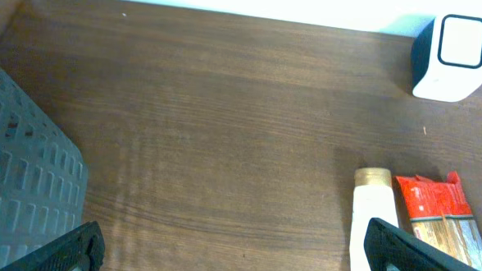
In the photo, the packet @ (440, 212) is found to the right of the gripper.
Relative to the end effector, the grey crate @ (30, 171) falls on the left.
To be level with the grey crate @ (30, 171), the gripper must still advance 15 cm.
